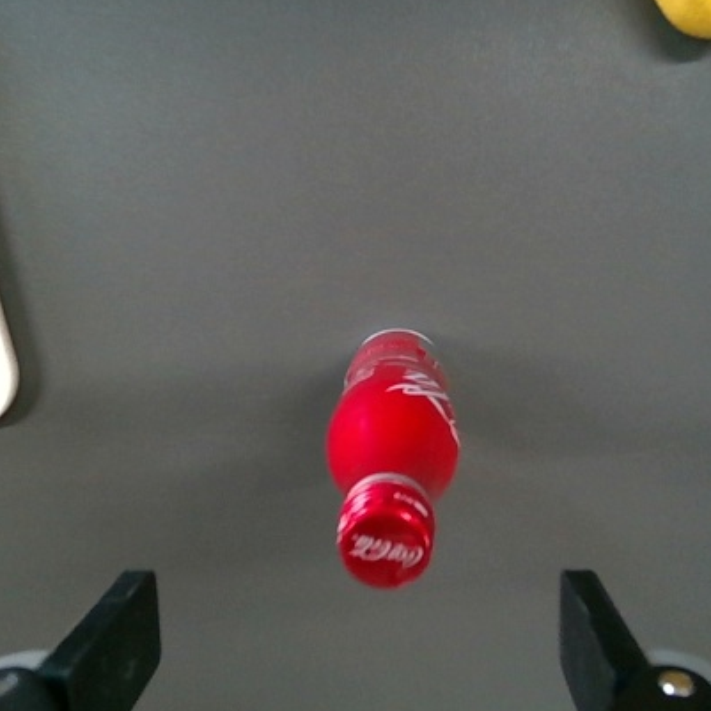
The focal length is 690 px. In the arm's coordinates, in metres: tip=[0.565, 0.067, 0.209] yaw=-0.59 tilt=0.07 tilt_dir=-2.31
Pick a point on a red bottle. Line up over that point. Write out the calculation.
Red bottle: pixel (392, 435)
Where the gripper would land: (358, 537)
Gap right in the picture ≈ 0.009 m
Gap up in the picture ≈ 0.014 m
Picture right, in the arm's axes = (cos(yaw), sin(yaw)) = (cos(-0.59), sin(-0.59)) = (0.831, -0.556)
Picture up, in the arm's axes = (-sin(yaw), cos(yaw)) = (0.556, 0.831)
Move = gap right × picture right + gap up × picture up = 0.009 × (0.831, -0.556) + 0.014 × (0.556, 0.831) = (0.015, 0.007) m
Target = tip + move = (0.565, 0.067) + (0.015, 0.007) = (0.580, 0.074) m
Length of the move = √(0.015² + 0.007²) = 0.017 m
Lined up to begin with (within 0.02 m)? 0.017 < 0.02, so yes
